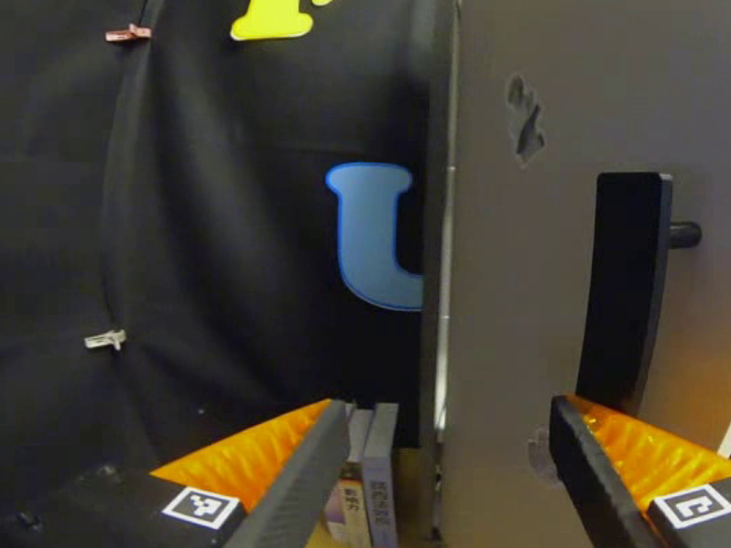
please estimate depth for point (212, 419)
A. 162 centimetres B. 61 centimetres C. 100 centimetres
Answer:
C. 100 centimetres
please estimate depth for point (132, 417)
A. 45 centimetres B. 88 centimetres
Answer:
B. 88 centimetres
please estimate depth for point (147, 239)
A. 88 centimetres B. 49 centimetres C. 158 centimetres
Answer:
A. 88 centimetres
please estimate depth for point (490, 134)
A. 28 centimetres B. 20 centimetres
Answer:
A. 28 centimetres
please estimate depth for point (225, 132)
A. 85 centimetres B. 42 centimetres
Answer:
A. 85 centimetres
please estimate depth for point (246, 375)
A. 170 centimetres B. 97 centimetres
Answer:
B. 97 centimetres
Report the point-to-point distance between point (132, 417) and point (490, 134).
A. 103 centimetres B. 196 centimetres
Answer:
A. 103 centimetres
